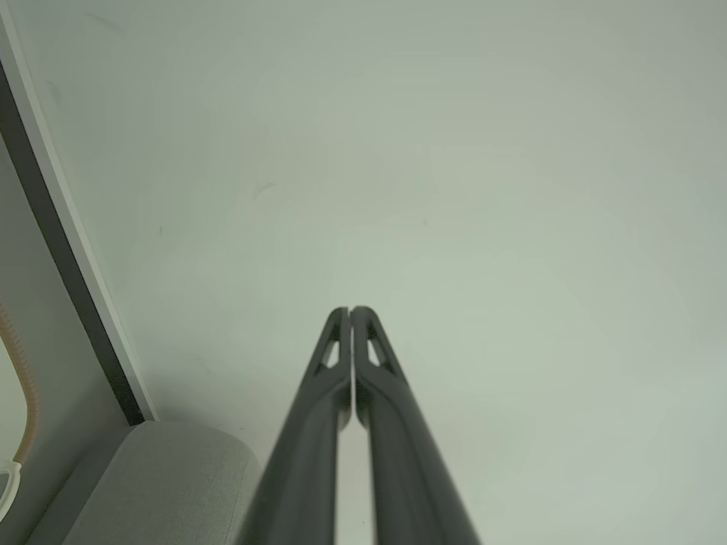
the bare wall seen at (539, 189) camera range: 55.5 cm
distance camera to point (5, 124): 48.0 cm
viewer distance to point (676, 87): 48.9 cm
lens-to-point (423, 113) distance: 50.1 cm
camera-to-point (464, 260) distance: 61.2 cm
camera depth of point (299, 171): 53.4 cm
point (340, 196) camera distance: 55.3 cm
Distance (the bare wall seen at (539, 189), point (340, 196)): 29.1 cm
